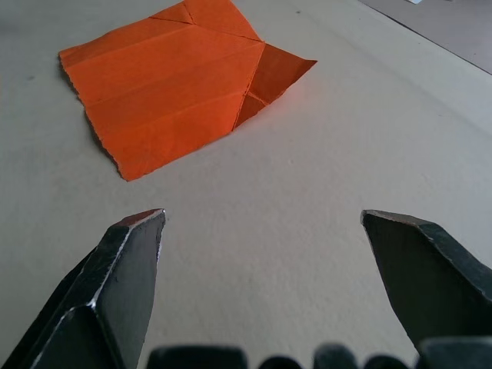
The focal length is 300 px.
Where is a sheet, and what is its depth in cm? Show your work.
Position in the image: (177, 76)
Edge pixels: (88, 120), (258, 35)
Apparent span = sqrt((258 - 88)^2 + (120 - 35)^2) = 190 px
Real span ≈ 14.4 cm
Distance = focal length * real span / apparent span = 300 * 14.4 / 190 = 22.7 cm
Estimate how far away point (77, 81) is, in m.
0.211
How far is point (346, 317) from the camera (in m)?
0.143
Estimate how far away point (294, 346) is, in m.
0.135
